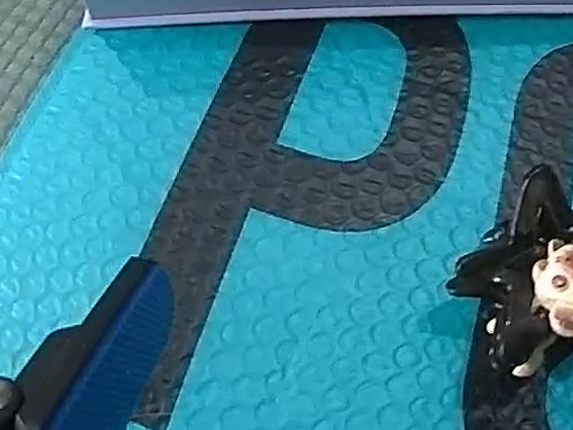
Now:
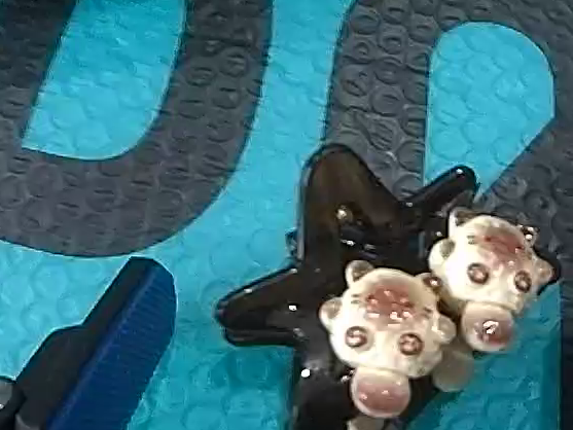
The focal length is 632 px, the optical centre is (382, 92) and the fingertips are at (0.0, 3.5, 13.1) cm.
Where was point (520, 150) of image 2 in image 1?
out of view
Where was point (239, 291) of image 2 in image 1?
[469, 255]
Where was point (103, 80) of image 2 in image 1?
[342, 103]
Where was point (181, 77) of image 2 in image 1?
[404, 110]
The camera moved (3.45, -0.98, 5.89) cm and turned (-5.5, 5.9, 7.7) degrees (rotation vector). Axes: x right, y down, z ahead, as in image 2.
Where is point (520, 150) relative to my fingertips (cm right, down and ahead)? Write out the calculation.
Match in image 1: out of view, so can't triangulate
Estimated depth: about 14.8 cm
Right of the camera = (x - centre x) * depth / focal length = (520 - 382) * 14.8 / 632 = 3.2 cm
Down from the camera = (y - centre y) * depth / focal length = (150 - 92) * 14.8 / 632 = 1.4 cm
Offset = (right, down, depth) - fingertips = (3.2, 1.4, 14.8) - (0.0, 3.5, 13.1) = (3.2, -2.1, 1.7) cm
Is that point where the fingertips would close? no
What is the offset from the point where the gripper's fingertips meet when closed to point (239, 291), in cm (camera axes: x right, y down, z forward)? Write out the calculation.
Match in image 1: (469, 255)
Lens distortion: too large to triangulate
Estimated depth: about 11.3 cm
Right of the camera: about -2.7 cm
Down from the camera: about 3.8 cm
Offset = (right, down, depth) - fingertips = (-2.7, 3.8, 11.3) - (0.0, 3.5, 13.1) = (-2.7, 0.3, -1.8) cm
Is that point where the fingertips would close? maybe
